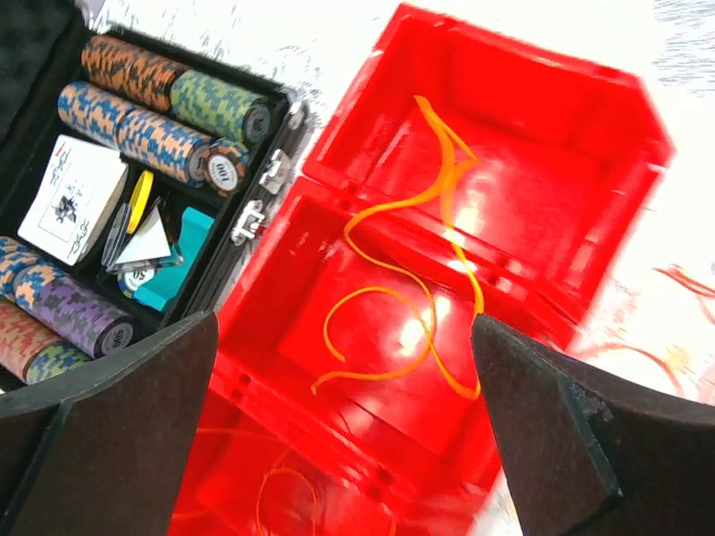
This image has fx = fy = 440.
**Question:** distance from the surface at x=560, y=92 to the tray located at x=536, y=123? Report lengths in centimetres. Roughly is fine. Answer in JSON.
**Answer:** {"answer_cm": 4}

**Question:** How far does the surface at x=312, y=136 sit from the surface at x=572, y=20? Report lengths in centimetres. Roughly is fine. Answer in JSON.
**Answer:** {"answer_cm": 20}

**Question:** the depth at the surface at x=560, y=92? Report lengths in centimetres. Roughly is fine. Answer in JSON.
**Answer:** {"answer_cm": 24}

**Question:** What depth does the camera see the tray located at x=536, y=123 at? Report lengths in centimetres. Roughly is fine. Answer in JSON.
**Answer:** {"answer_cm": 28}

**Question:** Depth check: which is nearer the camera, the surface at x=617, y=366 or the surface at x=312, y=136? Answer in JSON.
**Answer:** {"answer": "surface at x=617, y=366"}

**Question:** So is the surface at x=572, y=79 further from the camera than 10 centimetres, would you say? Answer in JSON.
**Answer:** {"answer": true}

**Question:** How far does the surface at x=617, y=366 sit from the surface at x=276, y=115? Report lengths in centimetres. Roughly is fine. Answer in JSON.
**Answer:** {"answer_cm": 28}

**Question:** depth of the surface at x=276, y=115
Report lengths in centimetres. Roughly is fine. Answer in JSON.
**Answer:** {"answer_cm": 31}

